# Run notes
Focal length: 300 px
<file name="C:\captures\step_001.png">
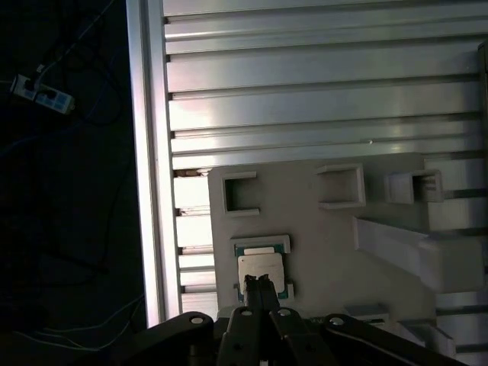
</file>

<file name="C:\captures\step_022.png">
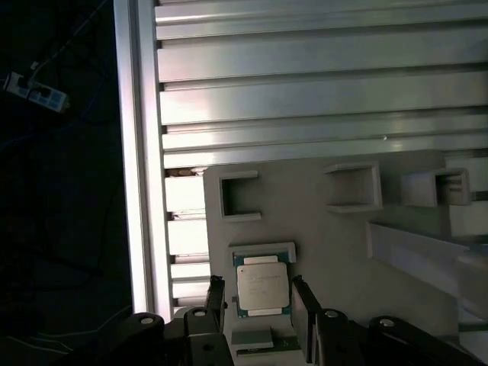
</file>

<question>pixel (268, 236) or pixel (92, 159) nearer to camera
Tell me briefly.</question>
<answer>Pixel (268, 236) is in front.</answer>
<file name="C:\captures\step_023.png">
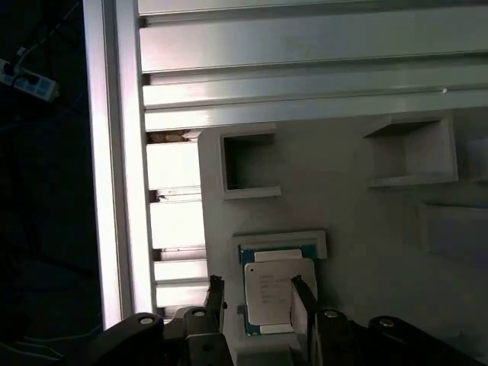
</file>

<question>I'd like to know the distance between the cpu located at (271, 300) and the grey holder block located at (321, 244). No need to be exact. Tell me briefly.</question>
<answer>About 45 mm.</answer>
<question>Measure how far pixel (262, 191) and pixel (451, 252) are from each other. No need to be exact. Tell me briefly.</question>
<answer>115 mm</answer>
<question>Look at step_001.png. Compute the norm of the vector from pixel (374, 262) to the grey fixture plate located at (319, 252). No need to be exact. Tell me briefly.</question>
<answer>I get 57 mm.</answer>
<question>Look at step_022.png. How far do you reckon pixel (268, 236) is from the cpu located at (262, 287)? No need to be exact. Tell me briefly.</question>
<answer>44 mm or so.</answer>
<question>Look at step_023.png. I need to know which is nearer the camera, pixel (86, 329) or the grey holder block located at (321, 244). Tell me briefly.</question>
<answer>Looks like the grey holder block located at (321, 244).</answer>
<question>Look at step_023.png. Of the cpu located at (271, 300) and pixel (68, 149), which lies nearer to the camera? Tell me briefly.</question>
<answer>The cpu located at (271, 300) is nearer the lens.</answer>
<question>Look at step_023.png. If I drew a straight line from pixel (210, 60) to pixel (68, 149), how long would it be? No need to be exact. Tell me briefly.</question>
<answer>Somewhere around 1013 mm.</answer>
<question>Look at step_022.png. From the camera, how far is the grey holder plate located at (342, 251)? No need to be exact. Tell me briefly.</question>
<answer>It's 269 mm away.</answer>
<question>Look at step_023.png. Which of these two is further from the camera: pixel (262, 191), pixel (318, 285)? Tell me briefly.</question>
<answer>Probably pixel (318, 285).</answer>
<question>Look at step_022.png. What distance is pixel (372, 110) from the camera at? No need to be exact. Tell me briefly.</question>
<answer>Roughly 274 mm from the viewpoint.</answer>
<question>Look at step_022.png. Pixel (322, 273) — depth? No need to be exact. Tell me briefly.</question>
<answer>Somewhere near 270 mm.</answer>
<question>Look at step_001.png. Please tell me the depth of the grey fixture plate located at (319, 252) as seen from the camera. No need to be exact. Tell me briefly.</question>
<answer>Looks like 302 mm.</answer>
